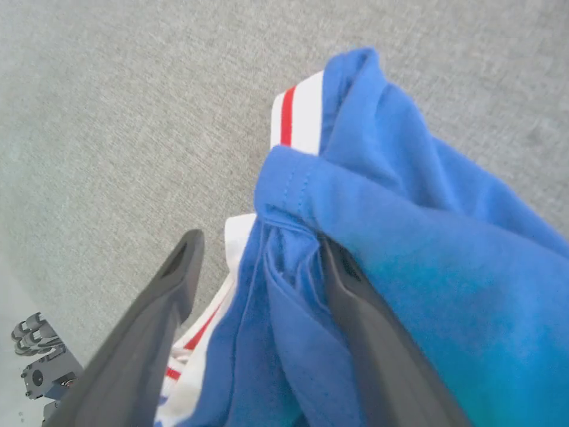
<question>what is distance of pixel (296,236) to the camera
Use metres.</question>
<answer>0.097 metres.</answer>
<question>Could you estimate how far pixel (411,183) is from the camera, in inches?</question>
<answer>3.9 inches.</answer>
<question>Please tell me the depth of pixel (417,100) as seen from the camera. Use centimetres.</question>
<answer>11.2 centimetres.</answer>
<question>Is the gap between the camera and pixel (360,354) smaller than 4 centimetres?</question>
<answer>No.</answer>
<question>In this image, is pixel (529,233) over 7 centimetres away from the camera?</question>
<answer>Yes.</answer>
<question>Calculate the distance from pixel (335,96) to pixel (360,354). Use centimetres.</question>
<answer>7.9 centimetres.</answer>
